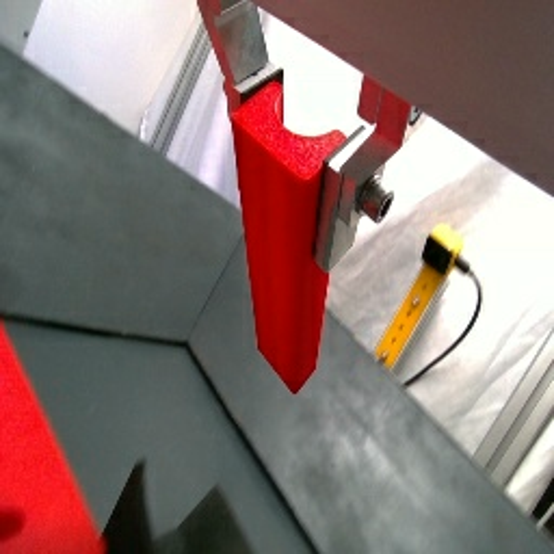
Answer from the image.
Distance from camera: which is greater, pixel <245, 262> or pixel <410, 494>? Format: JSON
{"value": "pixel <245, 262>"}

I'd like the distance from the camera to pixel <314, 169>. (Unit: centimeters) Format: JSON
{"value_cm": 11}

What is the distance between the camera and pixel <122, 310> in centimeters? Format: JSON
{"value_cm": 42}

Compute the depth of pixel <226, 202> in camera coordinates. (Unit: centimeters) Format: JSON
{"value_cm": 61}

